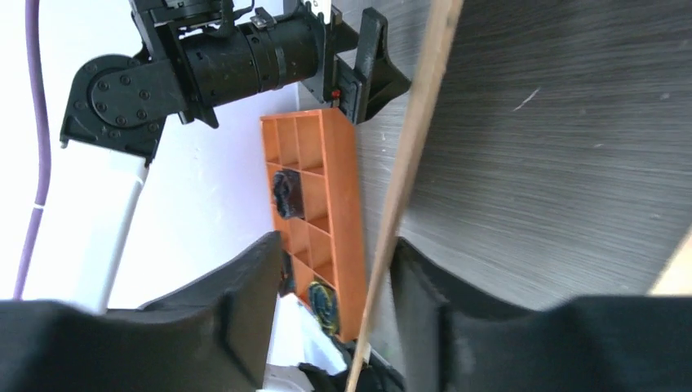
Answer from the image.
Seen from the camera, which is farther off, the spot at (120, 162) or the spot at (609, 31)?

spot at (120, 162)

Which of the spot at (393, 164) and the spot at (608, 51) is at the front, depth-wise?

spot at (608, 51)

Tell me how far into the scene the spot at (116, 303) sits, measured from the camera. (Unit: inches) A rough figure will do. Digits only.

24

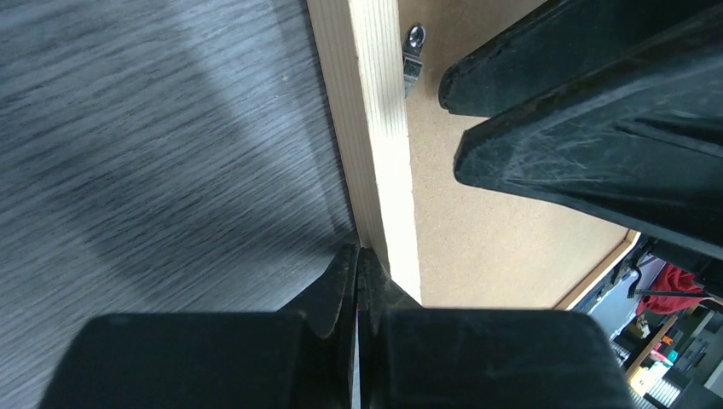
Seen from the camera, which is farther off, the spot at (39, 342) or the spot at (587, 126)?

spot at (39, 342)

Which of the spot at (49, 39) and the spot at (244, 69) is at the front, depth-wise?

spot at (49, 39)

Tell me how far into the scene the spot at (645, 79) sits, measured from the camera. (Unit: inches) A rough figure will do. Digits only.

3

